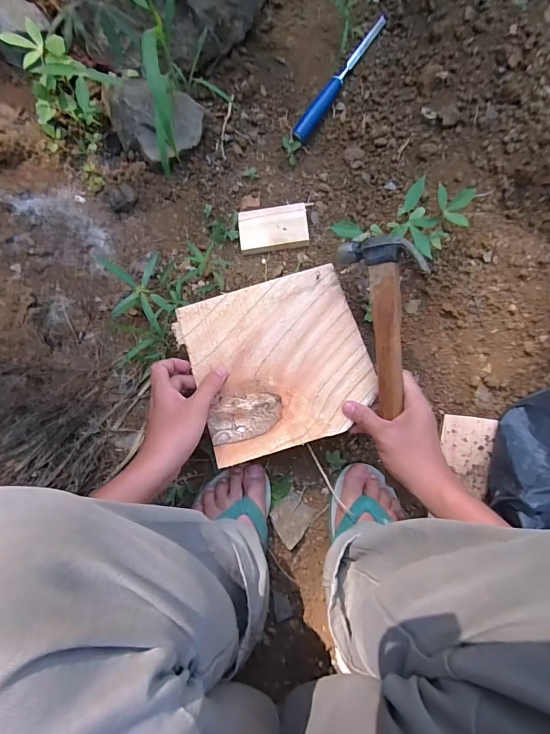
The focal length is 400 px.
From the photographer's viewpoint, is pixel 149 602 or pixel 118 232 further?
pixel 118 232

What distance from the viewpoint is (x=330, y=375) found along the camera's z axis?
47.6 cm

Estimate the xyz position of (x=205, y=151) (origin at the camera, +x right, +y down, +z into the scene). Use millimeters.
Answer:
(-112, -347, 638)

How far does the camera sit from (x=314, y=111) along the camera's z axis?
0.599m

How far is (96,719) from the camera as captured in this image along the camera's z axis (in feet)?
0.389

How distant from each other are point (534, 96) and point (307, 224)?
32.1 centimetres

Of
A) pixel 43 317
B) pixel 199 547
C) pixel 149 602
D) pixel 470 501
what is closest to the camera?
pixel 149 602

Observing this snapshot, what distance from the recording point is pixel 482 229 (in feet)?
1.675

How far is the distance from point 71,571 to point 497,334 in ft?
1.795

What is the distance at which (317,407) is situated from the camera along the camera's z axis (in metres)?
0.473

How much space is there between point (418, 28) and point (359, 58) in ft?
0.290

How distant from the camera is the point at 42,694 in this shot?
11.1 centimetres

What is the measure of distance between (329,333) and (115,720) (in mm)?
404

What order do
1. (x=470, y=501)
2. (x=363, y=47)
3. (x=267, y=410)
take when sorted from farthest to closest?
(x=363, y=47)
(x=267, y=410)
(x=470, y=501)

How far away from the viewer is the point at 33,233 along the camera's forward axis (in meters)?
0.550

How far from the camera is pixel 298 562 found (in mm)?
544

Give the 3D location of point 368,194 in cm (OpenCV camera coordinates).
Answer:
(13.9, -25.7, 59.0)

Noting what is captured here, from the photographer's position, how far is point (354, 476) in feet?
1.785

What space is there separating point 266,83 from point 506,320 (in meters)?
0.506

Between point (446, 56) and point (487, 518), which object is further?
point (446, 56)

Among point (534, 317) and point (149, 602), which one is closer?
point (149, 602)

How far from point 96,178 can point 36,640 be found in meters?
0.642

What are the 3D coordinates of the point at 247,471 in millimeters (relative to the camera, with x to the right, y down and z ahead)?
(-37, 139, 530)
